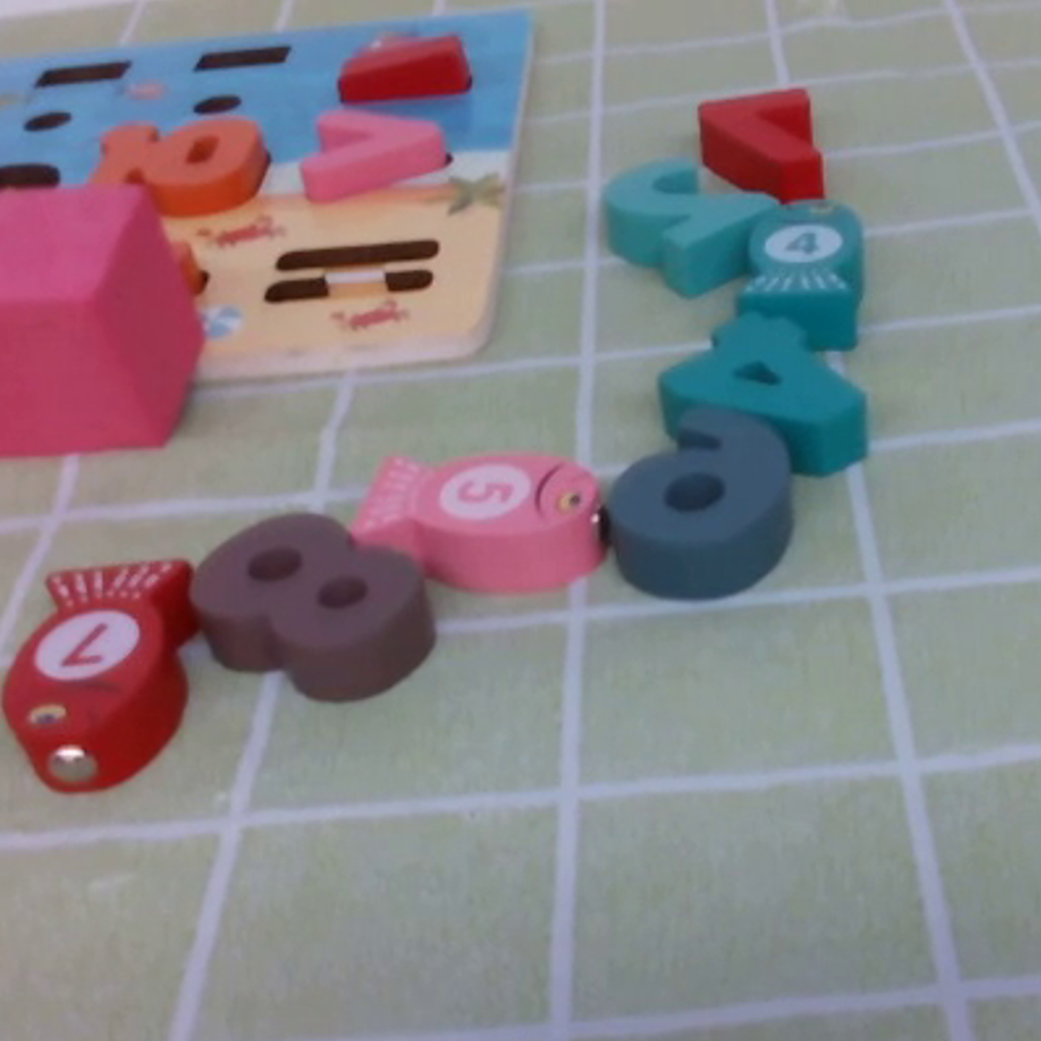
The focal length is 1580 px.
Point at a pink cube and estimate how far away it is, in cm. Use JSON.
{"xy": [43, 308], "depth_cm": 20.7}
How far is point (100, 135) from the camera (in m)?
0.297
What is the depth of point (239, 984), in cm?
15.7
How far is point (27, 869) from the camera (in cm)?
17.1
